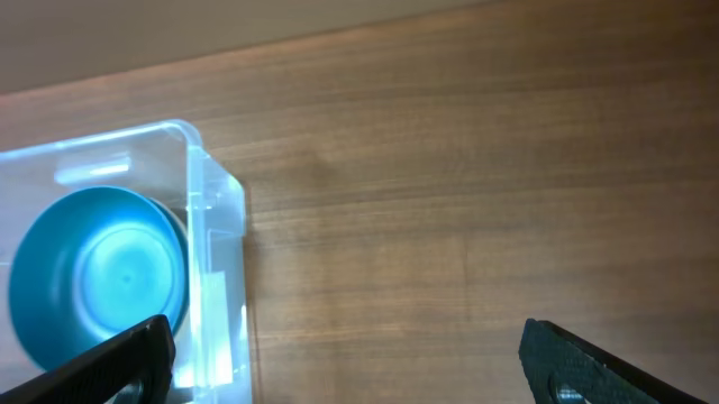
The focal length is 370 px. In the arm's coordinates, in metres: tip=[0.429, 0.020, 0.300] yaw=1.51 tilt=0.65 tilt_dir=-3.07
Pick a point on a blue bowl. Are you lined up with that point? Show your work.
Blue bowl: pixel (98, 275)
Spot straight below the gripper: (386, 294)
Error right in the image ≈ -0.336 m
Error up in the image ≈ 0.019 m
Image right, in the arm's axes = (cos(yaw), sin(yaw)) = (cos(1.51), sin(1.51)) = (0.061, 0.998)
Image up, in the arm's axes = (-sin(yaw), cos(yaw)) = (-0.998, 0.061)
Move = error right × image right + error up × image up = -0.336 × (0.061, 0.998) + 0.019 × (-0.998, 0.061) = (-0.039, -0.334) m
Target = tip + move = (0.429, 0.020) + (-0.039, -0.334) = (0.390, -0.314) m
Length of the move = √((-0.039)² + (-0.334)²) = 0.336 m
Lined up (within 0.02 m)? 0.336 ≥ 0.02, so no
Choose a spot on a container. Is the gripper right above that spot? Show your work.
Container: pixel (151, 158)
Spot straight below the gripper: (386, 294)
Error right in the image ≈ -0.235 m
Error up in the image ≈ 0.135 m
Image right, in the arm's axes = (cos(yaw), sin(yaw)) = (cos(1.51), sin(1.51)) = (0.061, 0.998)
Image up, in the arm's axes = (-sin(yaw), cos(yaw)) = (-0.998, 0.061)
Move = error right × image right + error up × image up = -0.235 × (0.061, 0.998) + 0.135 × (-0.998, 0.061) = (-0.149, -0.226) m
Target = tip + move = (0.429, 0.020) + (-0.149, -0.226) = (0.280, -0.206) m
Length of the move = √((-0.149)² + (-0.226)²) = 0.271 m
Lined up (within 0.02 m)? 0.271 ≥ 0.02, so no
